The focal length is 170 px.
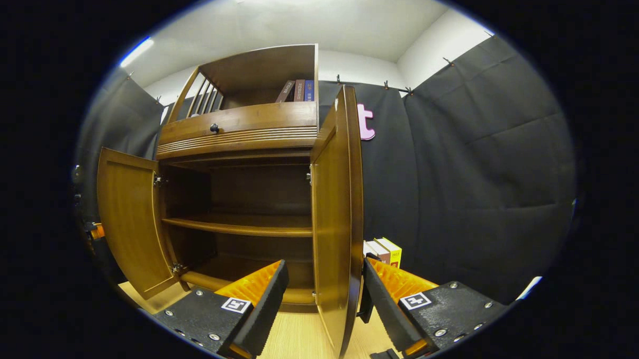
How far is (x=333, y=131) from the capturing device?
185 millimetres

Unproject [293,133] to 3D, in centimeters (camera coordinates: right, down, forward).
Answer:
(-6.8, -13.3, 41.6)

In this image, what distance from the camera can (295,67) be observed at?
67.3 centimetres

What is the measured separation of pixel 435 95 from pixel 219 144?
1.24m

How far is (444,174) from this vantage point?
779mm

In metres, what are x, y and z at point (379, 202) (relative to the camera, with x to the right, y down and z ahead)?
(0.353, 0.151, 0.944)

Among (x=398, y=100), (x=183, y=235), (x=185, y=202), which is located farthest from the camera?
(x=398, y=100)

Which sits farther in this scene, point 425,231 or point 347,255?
point 425,231

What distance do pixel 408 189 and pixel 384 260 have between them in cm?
66.1

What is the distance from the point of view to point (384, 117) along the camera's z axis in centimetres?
103.0

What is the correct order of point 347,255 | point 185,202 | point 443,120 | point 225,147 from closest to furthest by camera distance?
point 347,255 → point 225,147 → point 185,202 → point 443,120

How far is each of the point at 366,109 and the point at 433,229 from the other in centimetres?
97.8

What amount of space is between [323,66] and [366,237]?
209.0 centimetres

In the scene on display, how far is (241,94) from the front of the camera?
33.69 inches

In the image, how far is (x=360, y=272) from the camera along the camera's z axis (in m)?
0.12

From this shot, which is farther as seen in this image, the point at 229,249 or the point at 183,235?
the point at 229,249

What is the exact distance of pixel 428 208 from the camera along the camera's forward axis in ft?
2.86

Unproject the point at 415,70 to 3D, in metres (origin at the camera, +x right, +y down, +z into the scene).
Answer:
(1.156, -1.522, 1.404)

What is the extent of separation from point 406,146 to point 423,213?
50.9 cm

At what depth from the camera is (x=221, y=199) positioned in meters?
0.78

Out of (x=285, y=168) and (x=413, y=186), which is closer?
(x=285, y=168)

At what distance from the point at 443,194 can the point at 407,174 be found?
276 mm

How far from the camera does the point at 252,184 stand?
79.5cm
